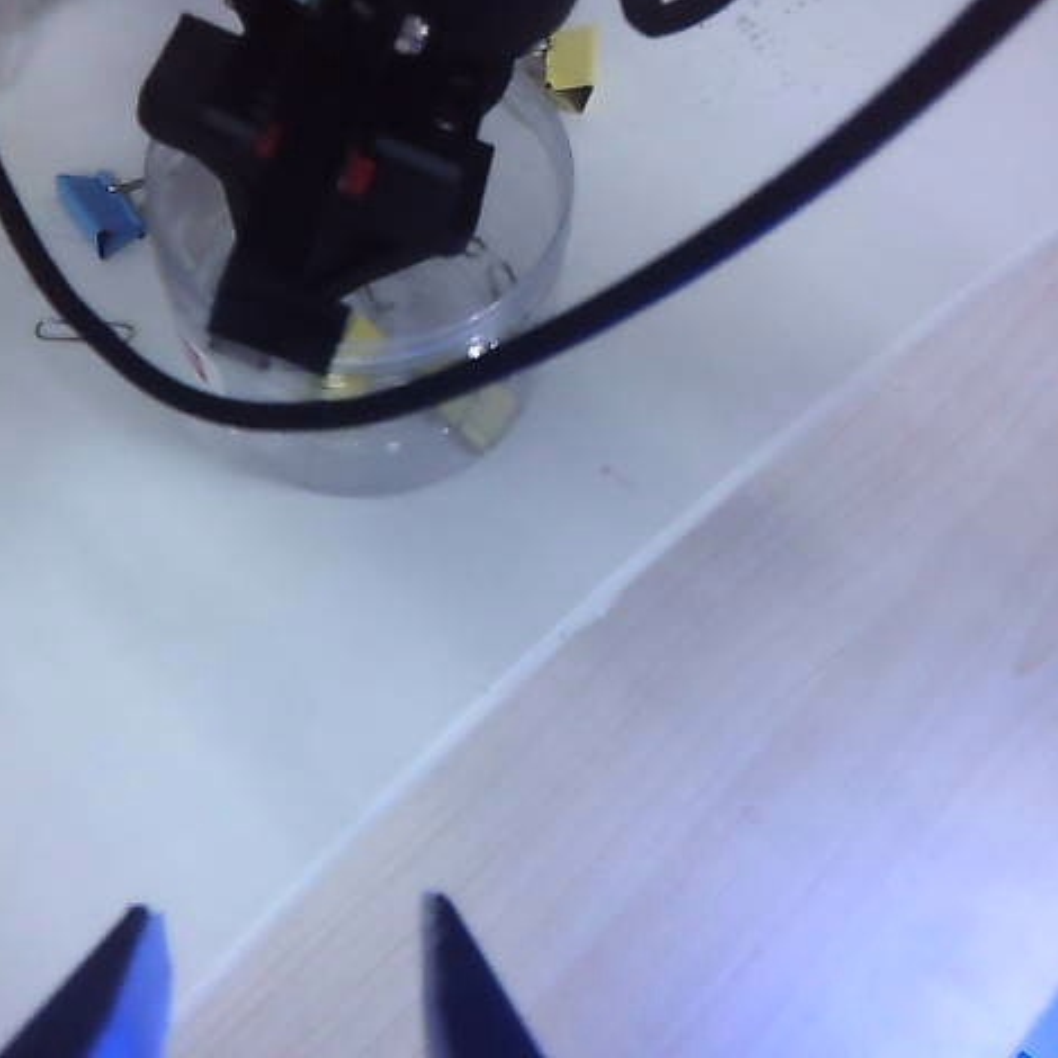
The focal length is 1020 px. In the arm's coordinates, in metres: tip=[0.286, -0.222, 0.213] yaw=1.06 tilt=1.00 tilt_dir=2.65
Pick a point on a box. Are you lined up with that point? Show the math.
Box: at (334, 449)
Going straight down, the gripper lands at: (382, 1024)
Error right in the picture ≈ -0.013 m
Error up in the picture ≈ 0.136 m
Picture right, in the arm's axes = (cos(yaw), sin(yaw)) = (cos(1.06), sin(1.06)) = (0.489, 0.872)
Picture up, in the arm's axes = (-sin(yaw), cos(yaw)) = (-0.872, 0.489)
Move = error right × picture right + error up × picture up = -0.013 × (0.489, 0.872) + 0.136 × (-0.872, 0.489) = (-0.125, 0.055) m
Target = tip + move = (0.286, -0.222) + (-0.125, 0.055) = (0.161, -0.167) m
Length of the move = √((-0.125)² + 0.055²) = 0.137 m
Lined up (within 0.02 m)? 0.137 ≥ 0.02, so no
